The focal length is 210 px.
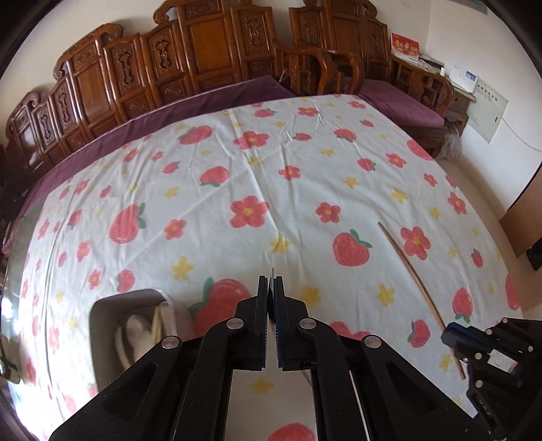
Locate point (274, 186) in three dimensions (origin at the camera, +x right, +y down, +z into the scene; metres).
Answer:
(0.006, -0.066, 0.307)

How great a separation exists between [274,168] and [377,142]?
0.239m

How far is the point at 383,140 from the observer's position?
14.80 inches

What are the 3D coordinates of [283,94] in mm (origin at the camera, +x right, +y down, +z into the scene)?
(54, -580, 751)

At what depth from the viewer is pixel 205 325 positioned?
20.4 cm

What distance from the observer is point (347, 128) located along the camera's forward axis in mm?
398

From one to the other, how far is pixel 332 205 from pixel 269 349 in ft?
0.668

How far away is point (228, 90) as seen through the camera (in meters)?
0.817

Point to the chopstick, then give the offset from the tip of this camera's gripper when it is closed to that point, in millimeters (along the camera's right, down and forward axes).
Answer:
(421,287), offset (194, 38, 78)

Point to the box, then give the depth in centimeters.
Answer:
[132,326], 18.5 centimeters

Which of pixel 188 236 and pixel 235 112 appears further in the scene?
pixel 235 112

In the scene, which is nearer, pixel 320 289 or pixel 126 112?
pixel 320 289

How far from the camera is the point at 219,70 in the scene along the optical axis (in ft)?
2.687

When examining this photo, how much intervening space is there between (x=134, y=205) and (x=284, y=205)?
0.257 meters

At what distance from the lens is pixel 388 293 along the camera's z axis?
0.211m

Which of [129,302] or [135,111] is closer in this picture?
[129,302]

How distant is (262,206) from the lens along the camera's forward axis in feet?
0.944

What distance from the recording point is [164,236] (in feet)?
0.883

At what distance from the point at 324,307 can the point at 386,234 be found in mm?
133
